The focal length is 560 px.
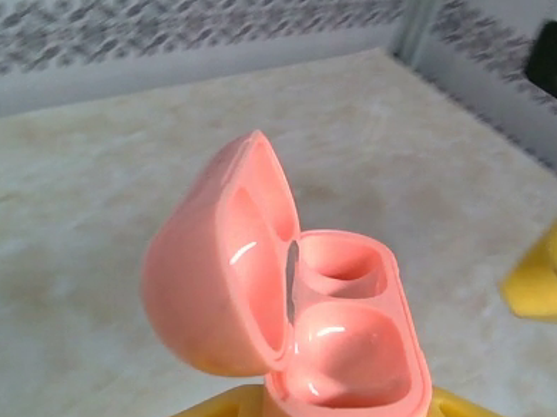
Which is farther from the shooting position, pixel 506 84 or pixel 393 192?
pixel 506 84

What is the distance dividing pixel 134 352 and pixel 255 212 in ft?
1.148

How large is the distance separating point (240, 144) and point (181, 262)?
3.7cm

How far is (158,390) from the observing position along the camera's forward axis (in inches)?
15.19

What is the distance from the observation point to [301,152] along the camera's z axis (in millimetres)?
626

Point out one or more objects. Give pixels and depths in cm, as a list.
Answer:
- salmon-pink charging case (344, 382): 7.3 cm

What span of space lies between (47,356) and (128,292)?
7.4 cm

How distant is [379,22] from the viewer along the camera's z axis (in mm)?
860

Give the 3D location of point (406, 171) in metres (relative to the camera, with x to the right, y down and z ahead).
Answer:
(0.150, -0.043, 0.644)

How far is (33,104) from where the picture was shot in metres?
0.593

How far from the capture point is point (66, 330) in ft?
1.331

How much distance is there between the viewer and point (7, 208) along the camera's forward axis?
18.90 inches

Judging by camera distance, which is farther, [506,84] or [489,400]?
[506,84]

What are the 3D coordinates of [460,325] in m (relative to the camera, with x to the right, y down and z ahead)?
(0.161, 0.103, 0.482)

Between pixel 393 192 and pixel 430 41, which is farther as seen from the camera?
pixel 430 41

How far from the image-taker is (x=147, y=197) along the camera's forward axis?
52.2 cm

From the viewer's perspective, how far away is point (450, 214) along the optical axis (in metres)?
0.599

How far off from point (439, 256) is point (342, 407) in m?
0.498
